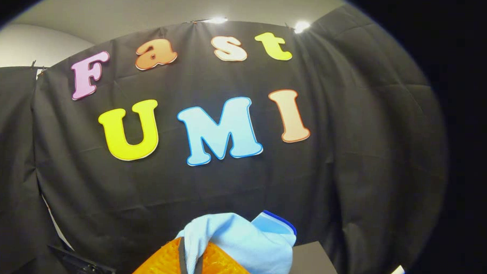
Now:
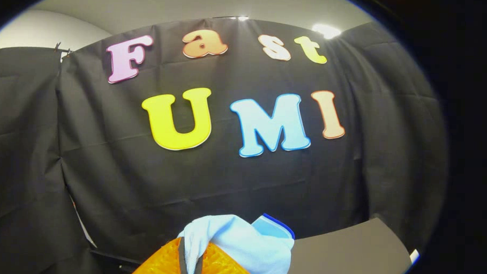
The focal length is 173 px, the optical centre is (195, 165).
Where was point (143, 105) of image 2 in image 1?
[99, 120]
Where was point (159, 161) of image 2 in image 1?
[116, 170]
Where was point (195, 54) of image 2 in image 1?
[146, 66]
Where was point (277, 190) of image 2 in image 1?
[230, 199]
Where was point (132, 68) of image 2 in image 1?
[91, 85]
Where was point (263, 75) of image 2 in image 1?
[214, 80]
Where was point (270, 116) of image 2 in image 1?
[217, 122]
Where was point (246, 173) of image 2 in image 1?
[196, 181]
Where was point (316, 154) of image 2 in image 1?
[274, 159]
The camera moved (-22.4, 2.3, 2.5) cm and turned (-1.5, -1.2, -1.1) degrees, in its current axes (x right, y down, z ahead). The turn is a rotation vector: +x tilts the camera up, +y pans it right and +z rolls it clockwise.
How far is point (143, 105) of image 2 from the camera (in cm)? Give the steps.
Same point in image 1: (99, 120)
Lens distortion: too large to triangulate
Estimated depth ≈ 72.6 cm
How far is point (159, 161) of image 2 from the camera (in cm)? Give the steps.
Same point in image 1: (116, 170)
Lens distortion: too large to triangulate
Estimated depth ≈ 78.0 cm
